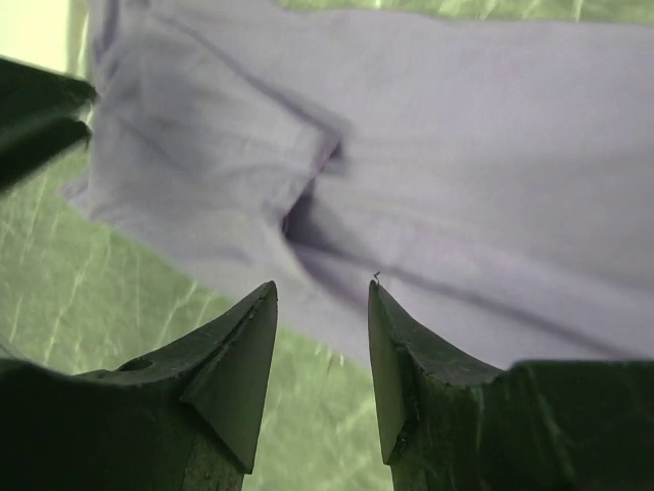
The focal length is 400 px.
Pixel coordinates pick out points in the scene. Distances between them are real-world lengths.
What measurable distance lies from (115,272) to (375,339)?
1.243 ft

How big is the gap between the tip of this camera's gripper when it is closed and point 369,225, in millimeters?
119

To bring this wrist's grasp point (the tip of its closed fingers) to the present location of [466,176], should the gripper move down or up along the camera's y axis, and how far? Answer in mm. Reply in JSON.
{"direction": "up", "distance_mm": 56}

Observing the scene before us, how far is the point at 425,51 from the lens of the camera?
0.754ft

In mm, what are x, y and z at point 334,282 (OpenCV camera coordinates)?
(0, 27, 279)

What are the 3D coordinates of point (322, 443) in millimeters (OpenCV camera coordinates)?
(-10, 157, 315)

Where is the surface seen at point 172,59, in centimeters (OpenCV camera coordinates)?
(-13.4, -15.0, 32.6)

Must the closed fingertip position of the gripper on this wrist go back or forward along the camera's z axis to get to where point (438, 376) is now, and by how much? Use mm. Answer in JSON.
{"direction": "back", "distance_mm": 83}

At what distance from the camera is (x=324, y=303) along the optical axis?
0.286m

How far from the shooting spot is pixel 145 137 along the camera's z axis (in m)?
0.355

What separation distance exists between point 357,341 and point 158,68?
27.6 cm

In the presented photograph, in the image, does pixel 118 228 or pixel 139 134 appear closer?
pixel 139 134

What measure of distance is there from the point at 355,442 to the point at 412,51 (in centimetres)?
27.1

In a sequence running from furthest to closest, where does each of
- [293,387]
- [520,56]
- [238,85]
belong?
[293,387] → [238,85] → [520,56]

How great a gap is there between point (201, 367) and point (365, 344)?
213mm

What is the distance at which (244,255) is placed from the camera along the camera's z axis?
0.312 m

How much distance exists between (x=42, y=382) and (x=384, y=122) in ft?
0.768

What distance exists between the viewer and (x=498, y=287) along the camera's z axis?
0.230 meters

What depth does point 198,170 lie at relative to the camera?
0.331 m

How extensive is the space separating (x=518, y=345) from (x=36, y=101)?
30.2 cm

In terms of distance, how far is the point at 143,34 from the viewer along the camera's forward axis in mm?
337

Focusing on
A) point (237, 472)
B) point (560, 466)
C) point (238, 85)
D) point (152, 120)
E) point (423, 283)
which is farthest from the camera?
point (152, 120)

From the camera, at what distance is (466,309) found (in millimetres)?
241

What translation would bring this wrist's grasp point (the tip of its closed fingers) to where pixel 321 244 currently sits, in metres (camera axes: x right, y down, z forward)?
(-0.004, -0.017, 0.131)

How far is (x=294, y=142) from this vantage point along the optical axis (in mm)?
280

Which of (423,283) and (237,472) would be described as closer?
(237,472)

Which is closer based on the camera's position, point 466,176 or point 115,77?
point 466,176
